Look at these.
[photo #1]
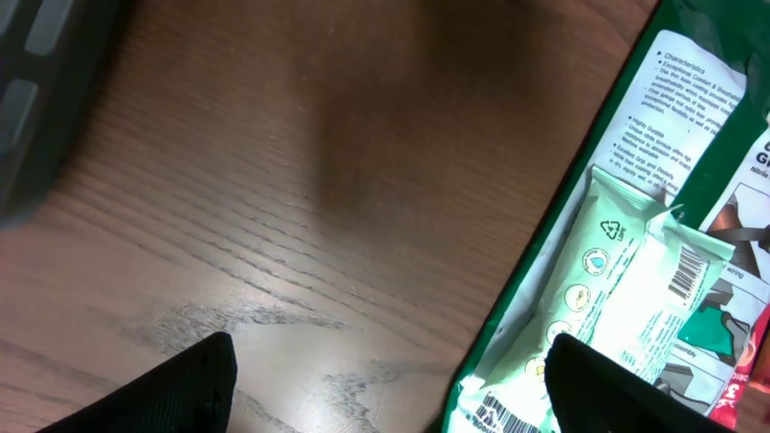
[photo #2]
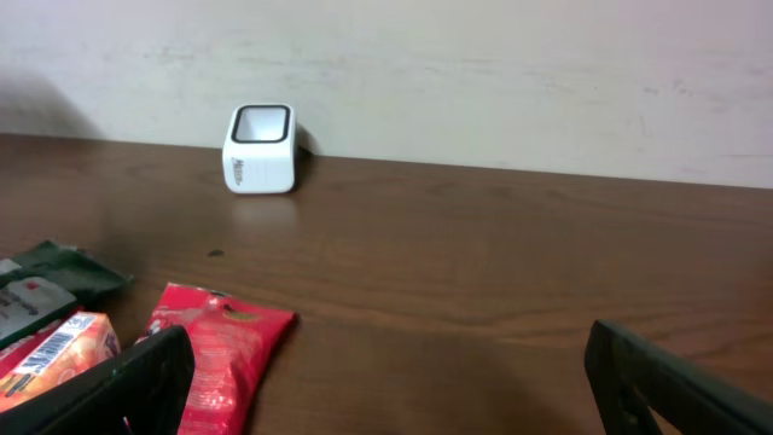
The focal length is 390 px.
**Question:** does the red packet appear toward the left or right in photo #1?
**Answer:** right

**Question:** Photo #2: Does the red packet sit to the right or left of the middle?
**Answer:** left

